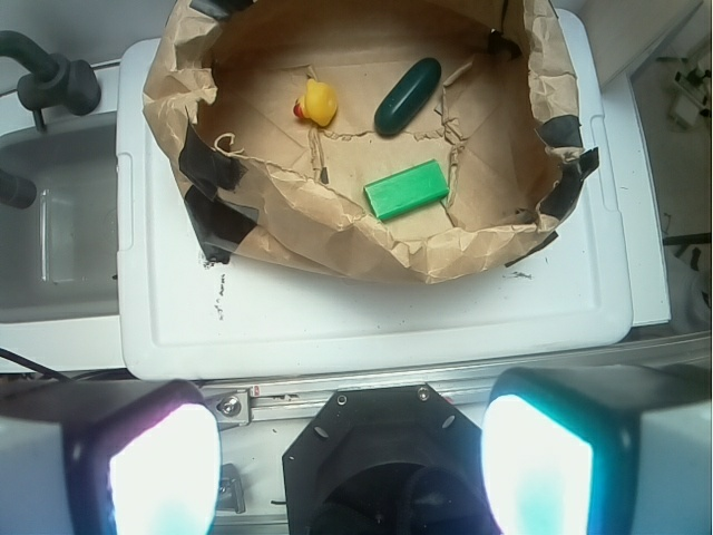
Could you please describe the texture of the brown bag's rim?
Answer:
The rim is crumpled and creased, with ragged edges and patches of black tape.
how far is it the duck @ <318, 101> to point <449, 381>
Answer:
Somewhere around 229 millimeters.
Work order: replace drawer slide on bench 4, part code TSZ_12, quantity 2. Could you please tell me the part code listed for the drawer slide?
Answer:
TSZ_12
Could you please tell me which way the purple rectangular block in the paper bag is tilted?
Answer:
The rectangular block in the bag is actually green, and its right end is tilted upward in the photo.
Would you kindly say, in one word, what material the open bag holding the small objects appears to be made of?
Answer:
Paper
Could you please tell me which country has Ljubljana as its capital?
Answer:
Slovenia
